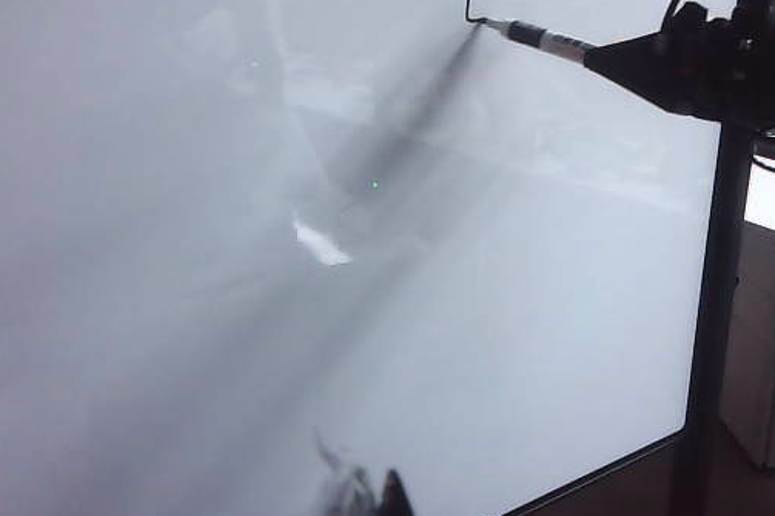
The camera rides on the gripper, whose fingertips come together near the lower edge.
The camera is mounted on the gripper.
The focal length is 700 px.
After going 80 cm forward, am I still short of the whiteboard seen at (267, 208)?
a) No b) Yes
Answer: a) No
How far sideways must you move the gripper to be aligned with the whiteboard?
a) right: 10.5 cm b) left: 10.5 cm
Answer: b) left: 10.5 cm
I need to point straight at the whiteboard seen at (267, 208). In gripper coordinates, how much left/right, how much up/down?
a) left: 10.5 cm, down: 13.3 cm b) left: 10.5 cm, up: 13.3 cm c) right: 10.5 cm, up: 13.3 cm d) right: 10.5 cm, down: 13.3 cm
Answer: a) left: 10.5 cm, down: 13.3 cm
